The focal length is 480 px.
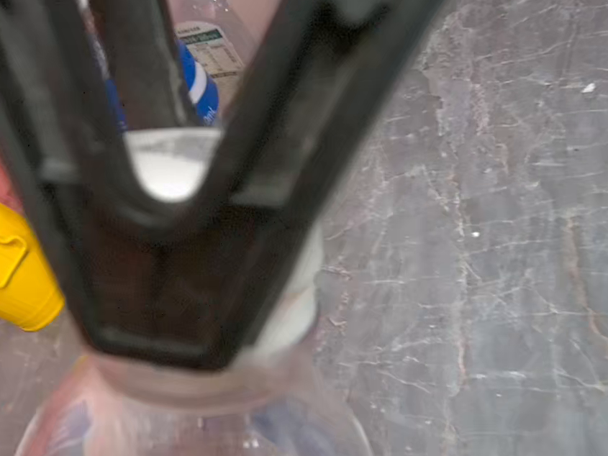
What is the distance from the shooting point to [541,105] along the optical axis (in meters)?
0.32

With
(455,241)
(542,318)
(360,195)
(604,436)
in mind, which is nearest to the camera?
(604,436)

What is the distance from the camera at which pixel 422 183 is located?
0.33 metres

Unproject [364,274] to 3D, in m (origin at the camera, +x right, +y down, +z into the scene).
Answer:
(0.033, 0.027, 0.311)

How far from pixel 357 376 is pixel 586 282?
0.379 feet

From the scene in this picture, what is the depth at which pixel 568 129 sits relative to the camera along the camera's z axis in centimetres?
30.5

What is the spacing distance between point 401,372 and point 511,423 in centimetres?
5.3

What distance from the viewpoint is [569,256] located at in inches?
10.74

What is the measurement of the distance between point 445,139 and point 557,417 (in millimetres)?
160

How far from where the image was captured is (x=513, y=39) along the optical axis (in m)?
0.35

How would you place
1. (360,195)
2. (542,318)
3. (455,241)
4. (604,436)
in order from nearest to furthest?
(604,436), (542,318), (455,241), (360,195)

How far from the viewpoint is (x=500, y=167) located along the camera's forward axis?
0.31 meters

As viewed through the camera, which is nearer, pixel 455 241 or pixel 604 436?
pixel 604 436

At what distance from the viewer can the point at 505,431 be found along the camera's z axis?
24.7 centimetres

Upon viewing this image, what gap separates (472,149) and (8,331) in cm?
43.7

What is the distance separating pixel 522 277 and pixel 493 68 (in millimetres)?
135

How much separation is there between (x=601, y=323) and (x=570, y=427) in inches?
1.84

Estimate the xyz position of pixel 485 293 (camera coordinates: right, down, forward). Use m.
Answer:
(0.089, 0.032, 0.280)

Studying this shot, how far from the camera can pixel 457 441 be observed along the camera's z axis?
0.826ft

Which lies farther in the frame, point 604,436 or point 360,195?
point 360,195

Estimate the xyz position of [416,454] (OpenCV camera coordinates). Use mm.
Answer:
(52, 105, 255)

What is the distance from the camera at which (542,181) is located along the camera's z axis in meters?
0.30

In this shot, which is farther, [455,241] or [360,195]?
[360,195]
